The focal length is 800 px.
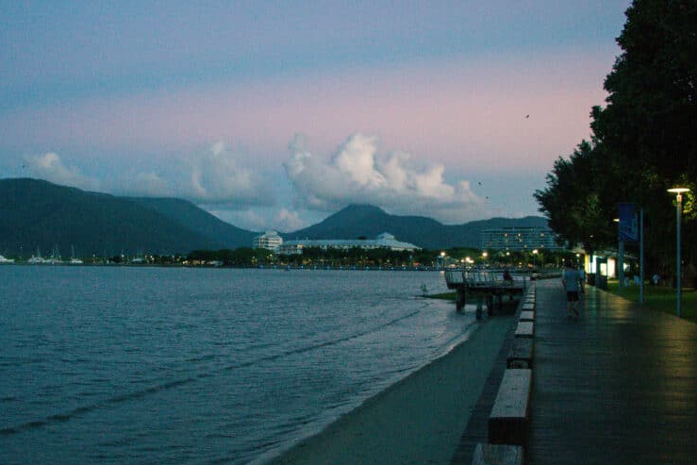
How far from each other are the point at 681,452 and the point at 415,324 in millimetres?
33452

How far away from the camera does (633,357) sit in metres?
15.5

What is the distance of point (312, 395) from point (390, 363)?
6.69 metres

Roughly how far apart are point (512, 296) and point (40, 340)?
115 feet

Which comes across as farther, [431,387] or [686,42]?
[686,42]

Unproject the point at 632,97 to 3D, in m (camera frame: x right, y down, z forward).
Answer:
(8.13, -3.86, 23.52)

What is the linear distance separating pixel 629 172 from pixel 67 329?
80.7ft

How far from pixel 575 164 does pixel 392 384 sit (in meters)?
41.3

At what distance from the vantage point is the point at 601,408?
9761 millimetres

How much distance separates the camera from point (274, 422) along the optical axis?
46.6ft

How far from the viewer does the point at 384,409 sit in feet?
46.6

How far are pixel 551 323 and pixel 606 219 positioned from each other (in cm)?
3004

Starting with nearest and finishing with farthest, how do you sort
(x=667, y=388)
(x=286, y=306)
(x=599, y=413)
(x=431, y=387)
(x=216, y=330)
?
(x=599, y=413)
(x=667, y=388)
(x=431, y=387)
(x=216, y=330)
(x=286, y=306)

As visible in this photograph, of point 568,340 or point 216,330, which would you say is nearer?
point 568,340

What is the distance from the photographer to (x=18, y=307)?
52.3 m

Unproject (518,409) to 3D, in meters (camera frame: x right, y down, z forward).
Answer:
(1.58, 1.66, 7.57)

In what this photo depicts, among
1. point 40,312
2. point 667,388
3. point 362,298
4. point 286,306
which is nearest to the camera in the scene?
point 667,388

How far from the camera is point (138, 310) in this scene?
50633mm

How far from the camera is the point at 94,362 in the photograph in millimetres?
23724

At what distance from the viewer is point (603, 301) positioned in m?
38.6

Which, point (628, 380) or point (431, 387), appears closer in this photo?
point (628, 380)

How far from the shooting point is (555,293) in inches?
1974

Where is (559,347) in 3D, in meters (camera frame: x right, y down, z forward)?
(4.44, 2.43, 17.14)
